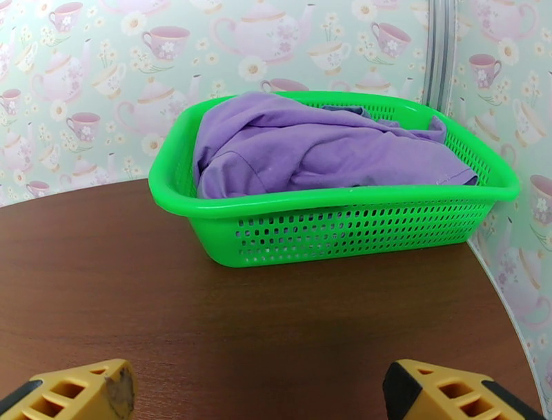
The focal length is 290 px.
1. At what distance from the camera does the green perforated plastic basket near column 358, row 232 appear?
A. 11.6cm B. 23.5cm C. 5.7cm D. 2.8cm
B
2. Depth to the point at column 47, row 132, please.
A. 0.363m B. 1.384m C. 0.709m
A
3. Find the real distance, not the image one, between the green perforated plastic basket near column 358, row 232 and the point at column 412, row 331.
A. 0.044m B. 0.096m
B
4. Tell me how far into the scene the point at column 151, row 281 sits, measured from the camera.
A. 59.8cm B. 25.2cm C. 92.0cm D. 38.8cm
B
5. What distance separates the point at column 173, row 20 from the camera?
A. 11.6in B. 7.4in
A
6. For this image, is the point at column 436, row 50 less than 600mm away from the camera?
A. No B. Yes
B
